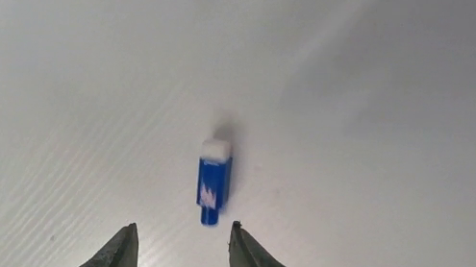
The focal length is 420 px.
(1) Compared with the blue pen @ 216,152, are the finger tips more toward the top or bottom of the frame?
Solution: The finger tips are nearer the bottom of the frame than the blue pen @ 216,152.
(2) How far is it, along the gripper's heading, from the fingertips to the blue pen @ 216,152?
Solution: It's 2 inches.
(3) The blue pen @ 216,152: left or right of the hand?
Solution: That's right.
